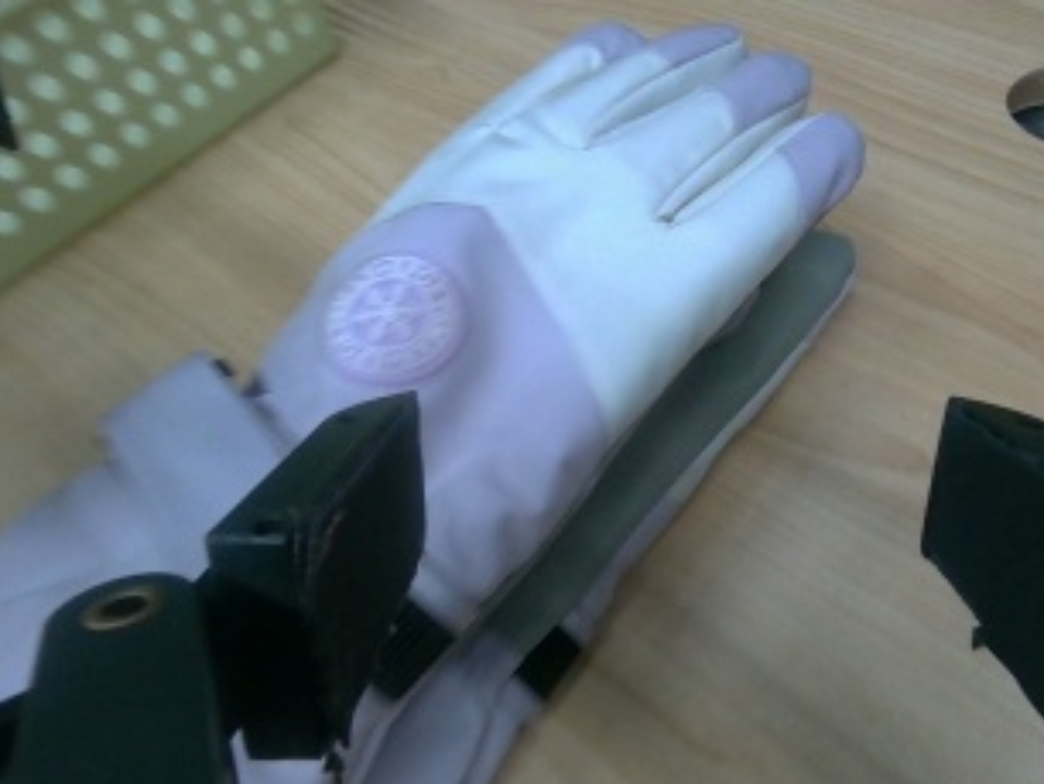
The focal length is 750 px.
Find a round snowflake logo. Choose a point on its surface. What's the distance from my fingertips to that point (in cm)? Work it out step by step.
Where the fingertips would meet: at (659, 467), depth ≈ 11.2 cm
Round snowflake logo: at (391, 316), depth ≈ 15.0 cm
Ahead = object depth − fingertip depth = 15.0 − 11.2 = 3.8 cm
Right of the fingertips ≈ -5.1 cm
Down from the fingertips ≈ -2.8 cm
Straight-line distance = √(ahead² + right² + down²) = √(3.8² + (-5.1)² + (-2.8)²) = 6.9 cm
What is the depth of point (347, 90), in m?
0.34
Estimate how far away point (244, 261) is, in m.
0.29
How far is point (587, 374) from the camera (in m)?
0.15
